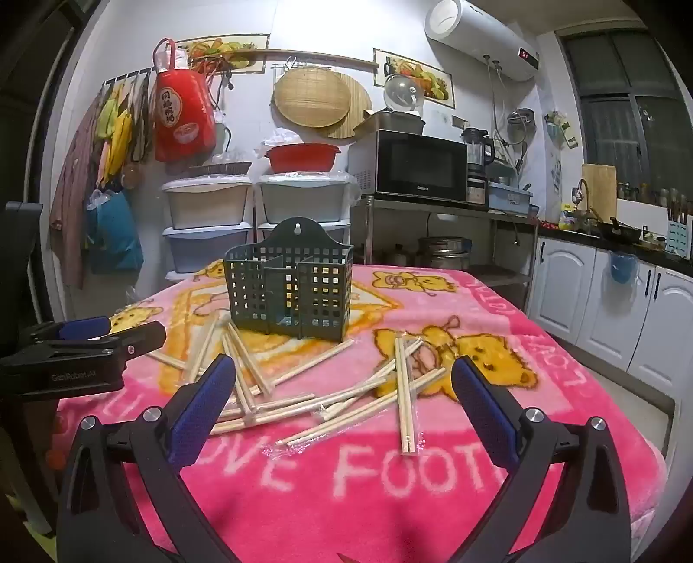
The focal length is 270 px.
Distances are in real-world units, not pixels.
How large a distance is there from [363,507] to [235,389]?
164mm

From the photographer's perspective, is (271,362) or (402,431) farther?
(271,362)

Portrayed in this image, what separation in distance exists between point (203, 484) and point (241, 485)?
1.14 inches

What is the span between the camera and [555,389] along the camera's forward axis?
220 millimetres

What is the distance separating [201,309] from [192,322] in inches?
2.28

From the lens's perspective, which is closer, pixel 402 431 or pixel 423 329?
pixel 402 431

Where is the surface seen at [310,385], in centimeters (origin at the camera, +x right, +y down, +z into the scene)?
(-3.5, 10.5, 26.3)

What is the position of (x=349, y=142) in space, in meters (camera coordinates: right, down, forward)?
(0.028, -0.725, 1.215)

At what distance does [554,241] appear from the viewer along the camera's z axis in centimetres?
122.2

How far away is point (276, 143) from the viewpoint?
0.875 m

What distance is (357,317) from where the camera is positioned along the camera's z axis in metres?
0.424

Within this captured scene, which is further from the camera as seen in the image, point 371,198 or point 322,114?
point 322,114

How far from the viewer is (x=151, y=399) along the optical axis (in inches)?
8.00

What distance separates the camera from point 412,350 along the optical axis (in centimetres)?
32.8

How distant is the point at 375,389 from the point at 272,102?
1.333m

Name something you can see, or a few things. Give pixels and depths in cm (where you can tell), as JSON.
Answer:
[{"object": "red bag", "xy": [182, 110], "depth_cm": 72.3}, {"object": "pink blanket", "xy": [390, 476], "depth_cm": 15.2}, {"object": "dark window", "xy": [632, 126]}, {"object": "white water heater", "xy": [484, 37]}, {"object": "black microwave", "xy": [412, 166], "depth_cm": 95.0}, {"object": "red basin", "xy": [302, 156], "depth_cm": 88.5}]

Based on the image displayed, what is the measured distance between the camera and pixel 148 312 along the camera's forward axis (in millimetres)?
416

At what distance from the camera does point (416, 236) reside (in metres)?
1.480
